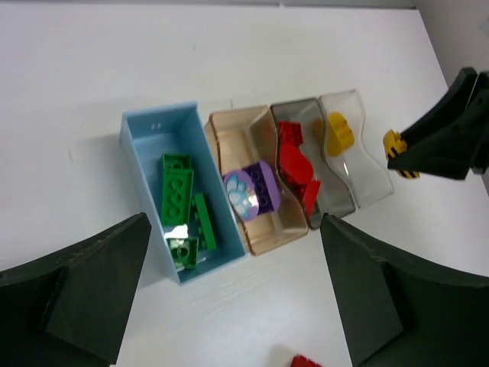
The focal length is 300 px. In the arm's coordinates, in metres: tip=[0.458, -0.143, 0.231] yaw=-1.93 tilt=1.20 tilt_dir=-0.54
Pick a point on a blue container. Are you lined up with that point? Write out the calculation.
Blue container: at (170, 129)
Spot straight below the gripper: (167, 248)
Gap right in the image ≈ -0.004 m
Gap up in the image ≈ 0.136 m
Image right, in the arm's axes = (cos(yaw), sin(yaw)) = (cos(-1.93), sin(-1.93)) = (-0.352, -0.936)
Image up, in the arm's axes = (-sin(yaw), cos(yaw)) = (0.936, -0.352)
Move = gap right × image right + gap up × image up = -0.004 × (-0.352, -0.936) + 0.136 × (0.936, -0.352) = (0.129, -0.044) m
Goal = tip + move = (0.458, -0.143) + (0.129, -0.044) = (0.587, -0.187) m
Distance to move = √(0.129² + (-0.044)²) = 0.136 m
Lined up (within 0.02 m)? 0.136 ≥ 0.02, so no
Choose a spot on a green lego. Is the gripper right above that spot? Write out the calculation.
Green lego: at (177, 180)
Spot straight below the gripper: (167, 248)
Gap right in the image ≈ 0.005 m
Gap up in the image ≈ 0.072 m
Image right, in the arm's axes = (cos(yaw), sin(yaw)) = (cos(-1.93), sin(-1.93)) = (-0.352, -0.936)
Image up, in the arm's axes = (-sin(yaw), cos(yaw)) = (0.936, -0.352)
Move = gap right × image right + gap up × image up = 0.005 × (-0.352, -0.936) + 0.072 × (0.936, -0.352) = (0.066, -0.030) m
Goal = tip + move = (0.458, -0.143) + (0.066, -0.030) = (0.524, -0.173) m
Distance to move = √(0.066² + (-0.030)²) = 0.072 m
Lined up (within 0.02 m)? 0.072 ≥ 0.02, so no
